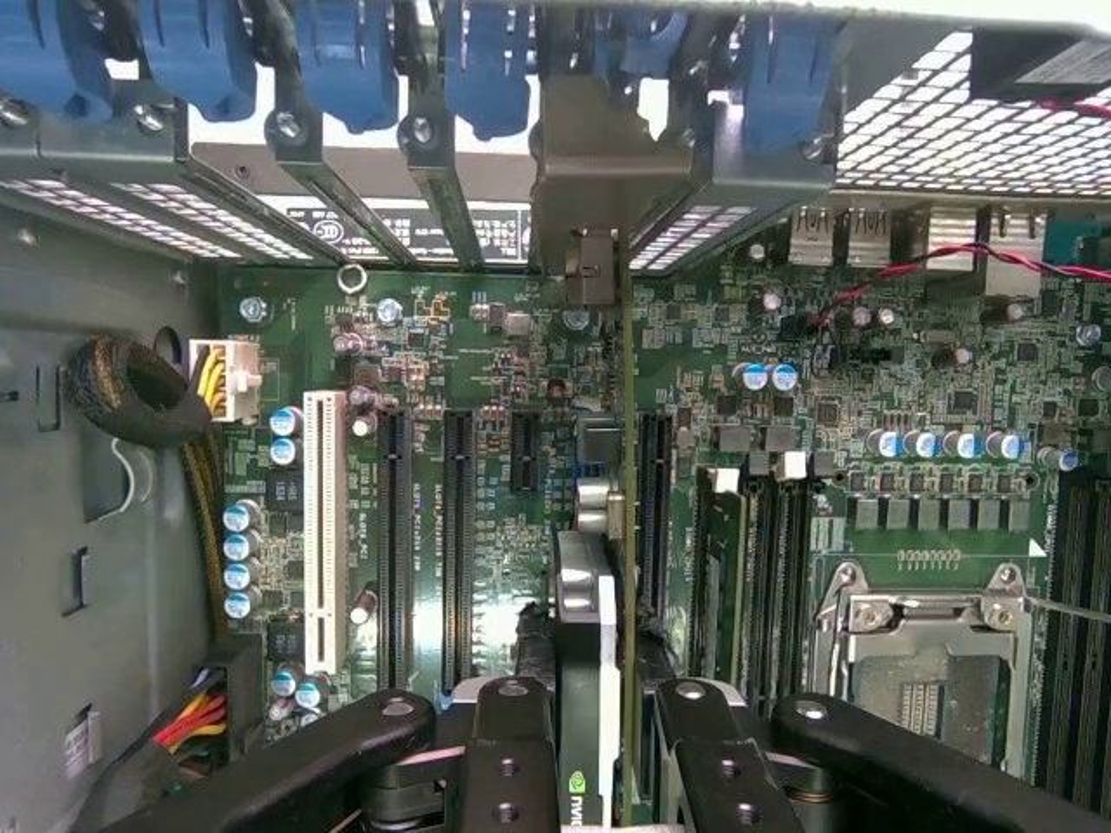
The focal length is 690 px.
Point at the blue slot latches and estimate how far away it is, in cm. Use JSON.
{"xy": [348, 68], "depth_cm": 9.0}
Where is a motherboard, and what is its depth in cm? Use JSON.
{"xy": [504, 365], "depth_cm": 21.5}
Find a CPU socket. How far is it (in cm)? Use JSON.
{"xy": [920, 662], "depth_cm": 22.8}
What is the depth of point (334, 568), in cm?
20.6
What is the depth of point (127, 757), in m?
0.166
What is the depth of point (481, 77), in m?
0.092
